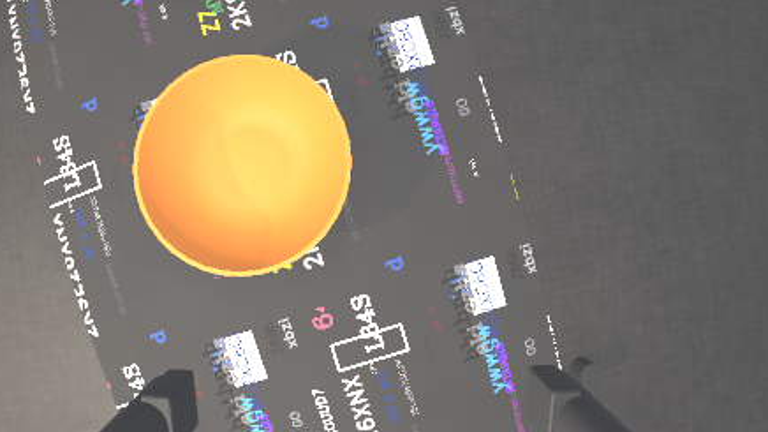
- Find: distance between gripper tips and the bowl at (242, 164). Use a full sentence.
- The straight-line distance between the gripper tips and the bowl is 26.4 cm.
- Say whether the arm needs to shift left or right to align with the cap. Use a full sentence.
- To reach the cap, the hand has to go right.
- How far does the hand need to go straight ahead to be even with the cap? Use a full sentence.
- The gripper's remaining advance to be level with the cap is 22.2 cm.
